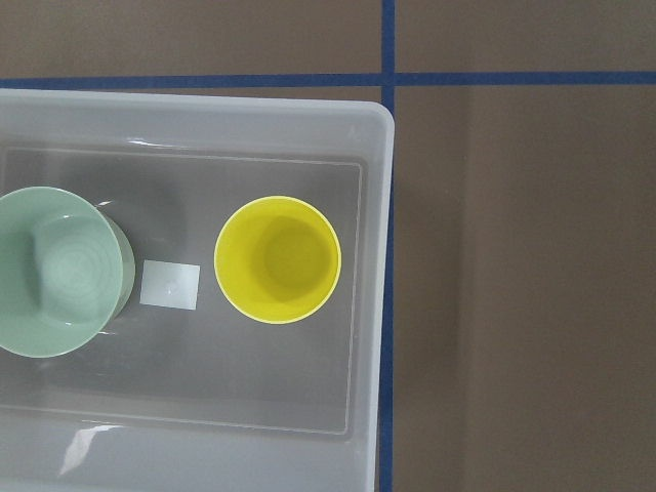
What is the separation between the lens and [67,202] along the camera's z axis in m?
0.36

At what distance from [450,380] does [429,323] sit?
1.79 inches

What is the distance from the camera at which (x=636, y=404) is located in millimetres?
351

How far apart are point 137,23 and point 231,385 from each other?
0.973ft

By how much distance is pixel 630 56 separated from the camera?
1.173 ft

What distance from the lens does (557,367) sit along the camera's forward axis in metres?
0.35

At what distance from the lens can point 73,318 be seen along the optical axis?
374mm

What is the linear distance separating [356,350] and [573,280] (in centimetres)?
17.1

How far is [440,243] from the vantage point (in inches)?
14.24

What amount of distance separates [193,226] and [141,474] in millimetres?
178

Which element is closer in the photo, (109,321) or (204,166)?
(109,321)

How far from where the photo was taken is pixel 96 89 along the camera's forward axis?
0.38 metres

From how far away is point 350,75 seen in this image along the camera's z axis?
369 millimetres

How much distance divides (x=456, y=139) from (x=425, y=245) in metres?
0.08

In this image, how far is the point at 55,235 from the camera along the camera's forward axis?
377 millimetres

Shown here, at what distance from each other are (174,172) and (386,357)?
0.22 m

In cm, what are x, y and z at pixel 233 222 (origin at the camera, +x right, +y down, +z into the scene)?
(-5.9, -1.6, 29.3)

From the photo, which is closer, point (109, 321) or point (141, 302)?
point (109, 321)

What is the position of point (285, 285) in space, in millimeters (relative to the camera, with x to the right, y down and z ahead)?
(-33, 28, 362)

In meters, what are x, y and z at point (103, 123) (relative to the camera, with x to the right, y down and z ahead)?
(-0.155, -0.086, 0.328)
